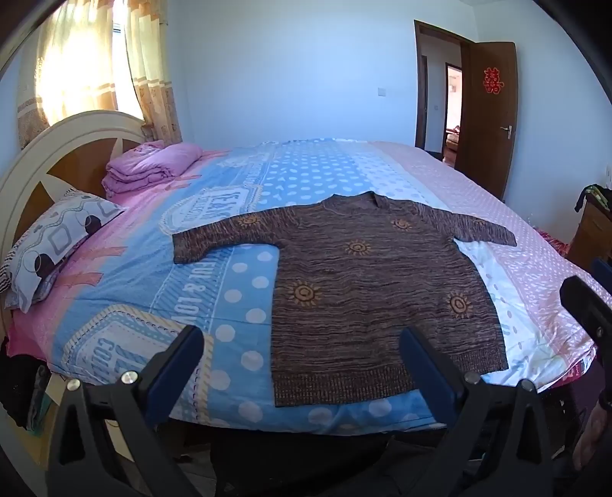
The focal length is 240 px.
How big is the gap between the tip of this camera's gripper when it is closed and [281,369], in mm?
184

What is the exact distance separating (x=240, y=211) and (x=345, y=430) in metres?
0.561

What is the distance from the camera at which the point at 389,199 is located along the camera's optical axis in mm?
605

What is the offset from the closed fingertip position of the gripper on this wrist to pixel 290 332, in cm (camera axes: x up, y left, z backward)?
(-6.6, 1.2, -18.9)

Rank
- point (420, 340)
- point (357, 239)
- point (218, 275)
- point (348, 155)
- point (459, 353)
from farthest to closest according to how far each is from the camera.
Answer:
1. point (348, 155)
2. point (357, 239)
3. point (218, 275)
4. point (459, 353)
5. point (420, 340)

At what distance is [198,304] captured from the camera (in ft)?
1.185

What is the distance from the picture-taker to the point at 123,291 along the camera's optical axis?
1.218ft

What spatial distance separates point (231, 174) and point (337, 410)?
2.998 feet

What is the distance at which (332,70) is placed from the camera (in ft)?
5.721

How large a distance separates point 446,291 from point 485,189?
8.676 feet

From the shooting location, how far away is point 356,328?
1.024 feet

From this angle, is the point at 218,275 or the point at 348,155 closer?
the point at 218,275

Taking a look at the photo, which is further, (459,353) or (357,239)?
(357,239)

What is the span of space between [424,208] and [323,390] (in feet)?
1.743

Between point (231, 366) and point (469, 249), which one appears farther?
point (469, 249)

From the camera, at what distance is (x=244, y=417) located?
0.242 meters

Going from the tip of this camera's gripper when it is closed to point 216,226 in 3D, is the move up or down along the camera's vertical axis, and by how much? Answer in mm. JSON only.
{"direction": "up", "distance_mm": 121}

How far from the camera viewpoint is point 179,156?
1.071 metres

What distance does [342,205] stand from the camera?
1.961ft

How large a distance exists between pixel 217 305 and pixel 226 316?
0.030 metres

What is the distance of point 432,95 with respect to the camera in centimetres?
291.3

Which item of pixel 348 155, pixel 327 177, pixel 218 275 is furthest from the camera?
pixel 348 155

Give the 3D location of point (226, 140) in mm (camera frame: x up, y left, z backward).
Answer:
(1290, 778, -2181)

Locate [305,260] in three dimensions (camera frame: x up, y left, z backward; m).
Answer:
(0.001, -0.013, -0.441)

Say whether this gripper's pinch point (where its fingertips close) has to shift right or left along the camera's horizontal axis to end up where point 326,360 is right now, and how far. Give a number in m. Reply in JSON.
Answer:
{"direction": "right", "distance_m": 0.037}

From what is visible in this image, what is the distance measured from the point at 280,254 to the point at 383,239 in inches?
8.62

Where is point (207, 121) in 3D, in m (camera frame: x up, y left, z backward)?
(1.481, 0.979, -2.037)
